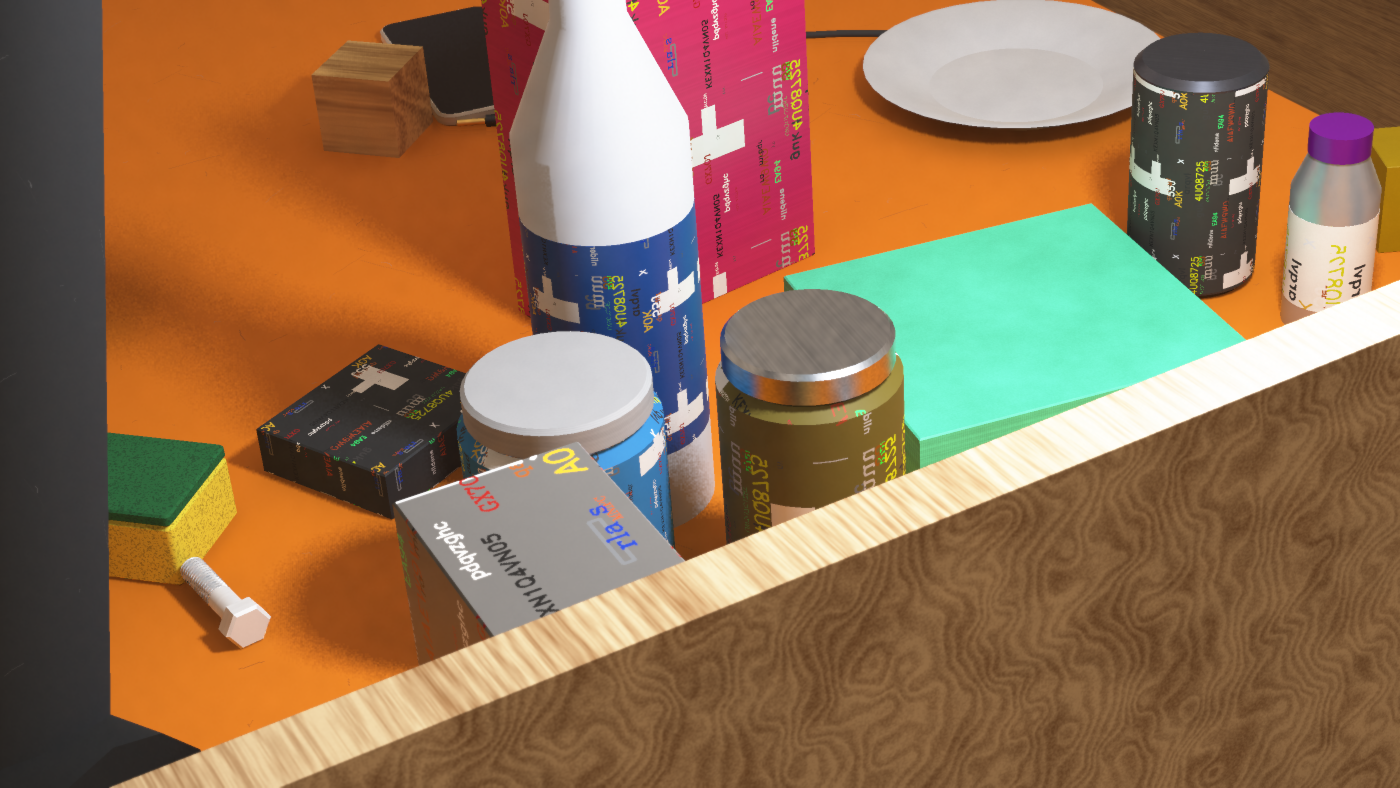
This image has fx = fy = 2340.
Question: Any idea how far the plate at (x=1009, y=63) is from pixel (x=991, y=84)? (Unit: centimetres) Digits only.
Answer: 3.2

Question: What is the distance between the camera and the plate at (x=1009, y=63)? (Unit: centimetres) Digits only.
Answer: 144.4

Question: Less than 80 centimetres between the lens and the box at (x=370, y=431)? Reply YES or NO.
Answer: NO

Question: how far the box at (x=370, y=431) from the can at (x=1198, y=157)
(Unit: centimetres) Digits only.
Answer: 42.6

